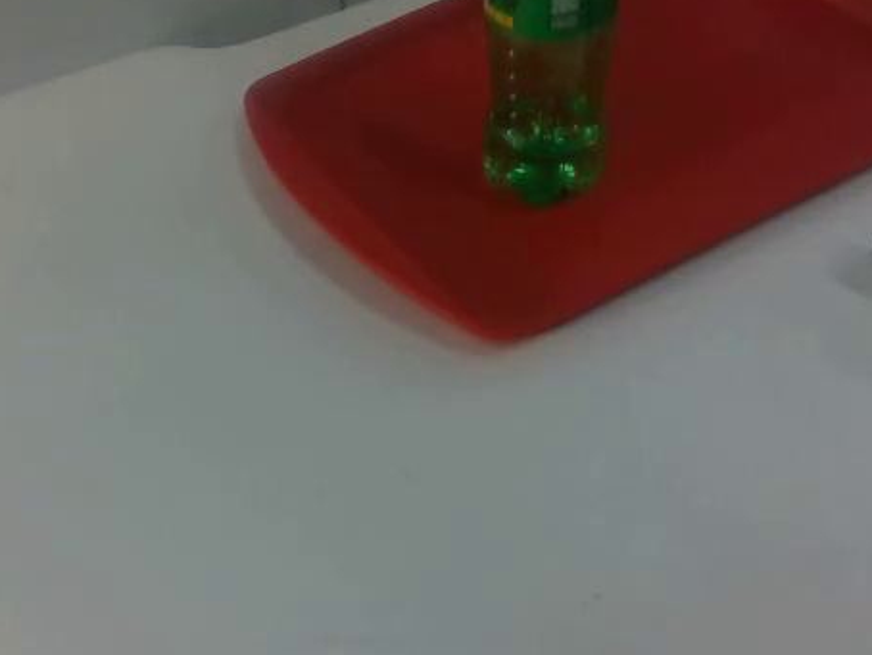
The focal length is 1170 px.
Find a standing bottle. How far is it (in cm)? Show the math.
Position in the image: (548, 104)
Edge pixels: (490, 97), (604, 97)
Size in pixels = 604 - 490 = 114 px
Actual size ≈ 5.4 cm
Distance = focal length × actual size / size in pixels = 1170 × 5.4 / 114 = 55.4 cm
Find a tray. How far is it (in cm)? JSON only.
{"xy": [394, 198], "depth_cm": 61.6}
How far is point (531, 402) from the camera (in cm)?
52.6
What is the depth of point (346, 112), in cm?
67.2
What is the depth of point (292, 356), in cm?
56.0
